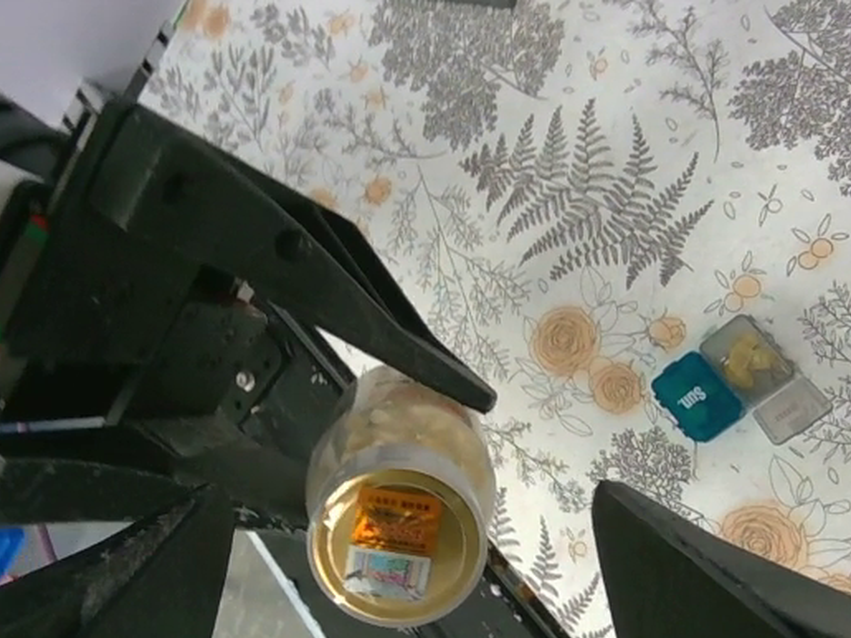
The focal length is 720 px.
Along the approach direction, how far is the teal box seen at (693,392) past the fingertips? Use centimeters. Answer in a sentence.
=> Only counting the approach direction, the teal box seen at (693,392) is forward of the fingertip plane by 14.5 cm.
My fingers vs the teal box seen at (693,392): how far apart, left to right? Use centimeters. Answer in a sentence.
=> Compared with the fingertips, the teal box seen at (693,392) sits off to the side by 13.5 cm to the right.
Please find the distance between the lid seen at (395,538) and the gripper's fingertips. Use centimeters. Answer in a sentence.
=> Measured from the fingertips, the lid seen at (395,538) is 1.3 cm away.
